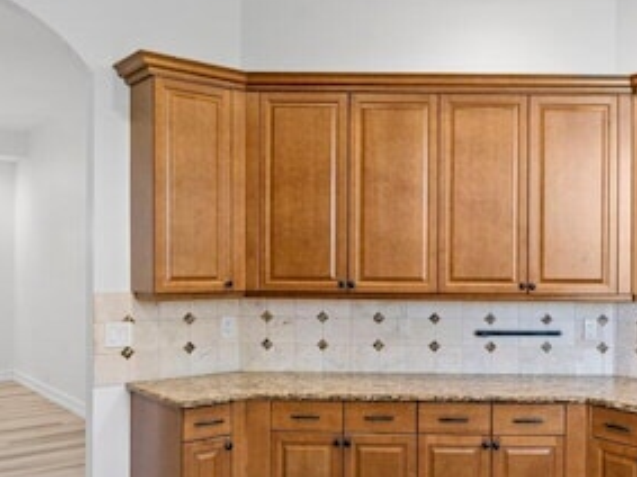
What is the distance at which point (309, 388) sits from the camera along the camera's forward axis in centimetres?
341

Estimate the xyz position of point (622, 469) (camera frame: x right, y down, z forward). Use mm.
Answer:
(1260, 966, 2892)

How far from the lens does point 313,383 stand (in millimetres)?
3534

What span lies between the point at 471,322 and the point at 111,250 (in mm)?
1762

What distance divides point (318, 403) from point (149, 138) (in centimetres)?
139

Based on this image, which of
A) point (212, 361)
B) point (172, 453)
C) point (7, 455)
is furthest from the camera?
point (7, 455)

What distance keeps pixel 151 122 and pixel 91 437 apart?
1.47 meters

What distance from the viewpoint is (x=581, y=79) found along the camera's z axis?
11.1ft

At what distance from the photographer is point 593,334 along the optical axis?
360cm

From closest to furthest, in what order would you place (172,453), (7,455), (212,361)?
1. (172,453)
2. (212,361)
3. (7,455)

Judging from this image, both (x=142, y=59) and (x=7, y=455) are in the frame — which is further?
(x=7, y=455)

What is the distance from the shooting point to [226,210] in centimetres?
367

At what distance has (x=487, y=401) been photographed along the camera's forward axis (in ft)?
10.3

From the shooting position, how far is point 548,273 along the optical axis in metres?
3.40

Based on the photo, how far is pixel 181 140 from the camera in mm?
3543

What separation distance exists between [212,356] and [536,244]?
173cm

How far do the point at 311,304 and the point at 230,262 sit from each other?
0.51 m

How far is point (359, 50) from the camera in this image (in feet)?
12.8

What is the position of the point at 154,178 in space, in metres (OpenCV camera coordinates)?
(-0.70, -0.26, 3.49)

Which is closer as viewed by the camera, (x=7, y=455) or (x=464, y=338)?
(x=464, y=338)

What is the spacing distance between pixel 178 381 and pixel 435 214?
1.46 meters

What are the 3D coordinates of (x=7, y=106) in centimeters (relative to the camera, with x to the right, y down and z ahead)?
(-263, -114, 717)
